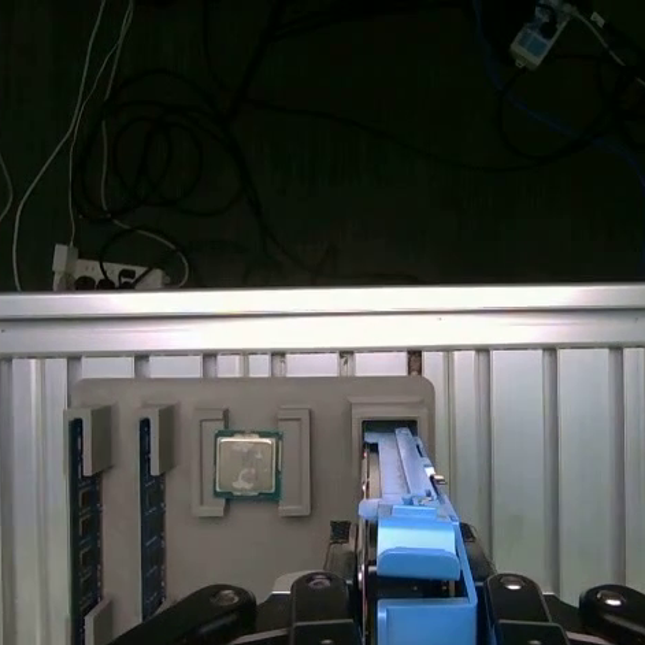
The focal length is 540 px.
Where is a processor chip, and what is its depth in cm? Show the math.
Location: (247, 455)
Edge pixels: (246, 498), (248, 432)
Size in pixels = √((248 - 246)² + (498 - 432)²) = 66 px
Physical size ≈ 3.6 cm
Distance = focal length × physical size / size in pixels = 540 × 3.6 / 66 = 29.5 cm
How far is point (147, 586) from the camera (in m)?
0.287
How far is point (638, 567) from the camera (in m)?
0.322
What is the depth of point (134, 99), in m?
1.159
